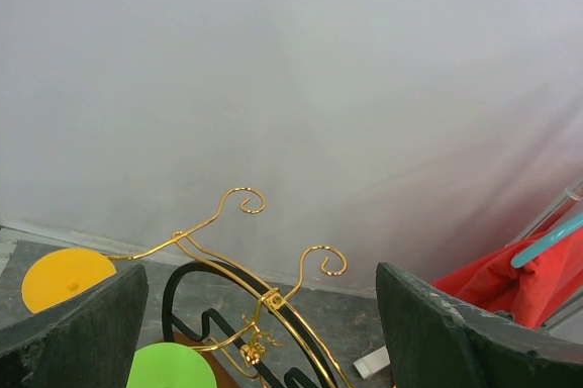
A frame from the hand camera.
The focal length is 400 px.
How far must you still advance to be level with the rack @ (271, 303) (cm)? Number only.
8.1
